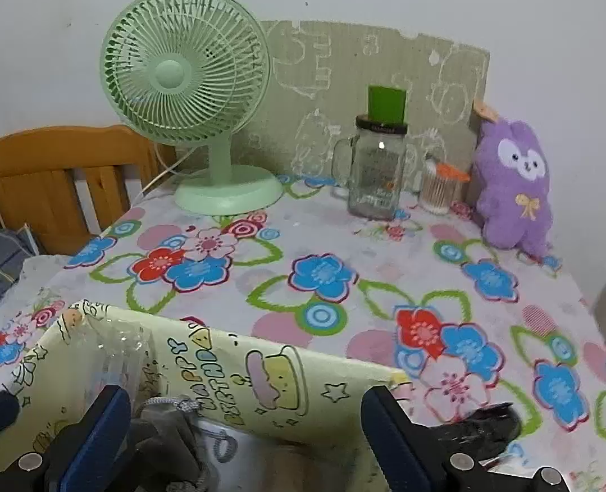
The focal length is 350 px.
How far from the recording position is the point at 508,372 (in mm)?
273

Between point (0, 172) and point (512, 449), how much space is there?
3.939 feet

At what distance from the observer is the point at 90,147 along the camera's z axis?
0.628m

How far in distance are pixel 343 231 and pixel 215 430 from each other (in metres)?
0.320

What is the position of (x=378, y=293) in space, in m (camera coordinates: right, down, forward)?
(0.081, 0.048, 0.359)

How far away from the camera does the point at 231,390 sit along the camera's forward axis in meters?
0.178

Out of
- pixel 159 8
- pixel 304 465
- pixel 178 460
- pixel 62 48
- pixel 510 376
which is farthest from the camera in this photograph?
pixel 62 48

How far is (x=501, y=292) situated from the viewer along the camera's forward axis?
377 millimetres

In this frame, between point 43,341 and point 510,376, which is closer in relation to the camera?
point 43,341

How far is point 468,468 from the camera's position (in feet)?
0.209

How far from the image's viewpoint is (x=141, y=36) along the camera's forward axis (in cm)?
32.2

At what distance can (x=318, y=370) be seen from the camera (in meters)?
0.158

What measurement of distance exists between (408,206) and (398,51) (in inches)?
10.37

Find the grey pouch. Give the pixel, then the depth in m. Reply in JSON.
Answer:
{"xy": [172, 447], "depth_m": 0.144}

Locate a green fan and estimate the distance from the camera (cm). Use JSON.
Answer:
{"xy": [186, 77], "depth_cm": 34.9}

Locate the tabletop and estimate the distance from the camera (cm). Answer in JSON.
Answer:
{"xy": [360, 251], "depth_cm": 42.7}

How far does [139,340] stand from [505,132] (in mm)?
580

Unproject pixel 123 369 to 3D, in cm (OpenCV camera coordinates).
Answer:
(-9.5, 6.5, 15.8)

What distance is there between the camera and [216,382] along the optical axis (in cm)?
17.8

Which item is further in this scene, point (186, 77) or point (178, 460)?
point (186, 77)
